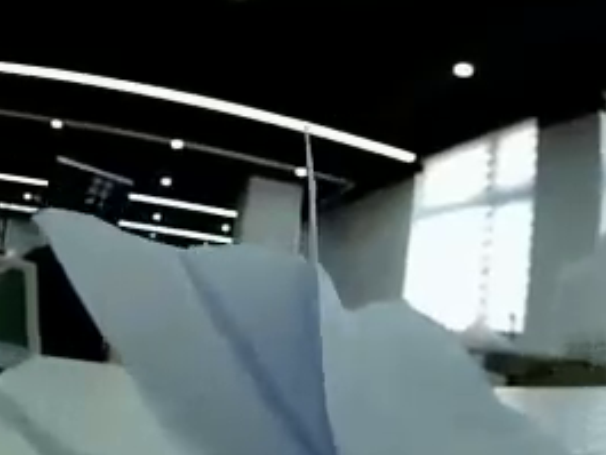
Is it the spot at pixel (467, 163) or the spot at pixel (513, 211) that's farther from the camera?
spot at pixel (467, 163)

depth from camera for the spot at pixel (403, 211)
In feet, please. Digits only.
17.0

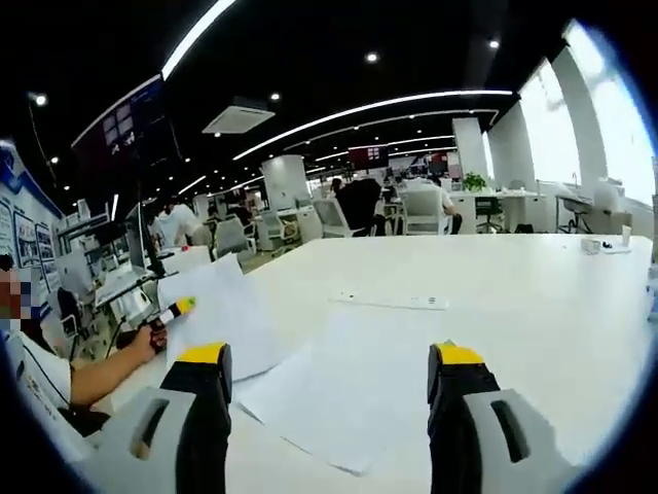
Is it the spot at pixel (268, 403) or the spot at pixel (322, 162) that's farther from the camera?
spot at pixel (322, 162)

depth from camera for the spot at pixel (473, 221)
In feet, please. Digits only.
8.1

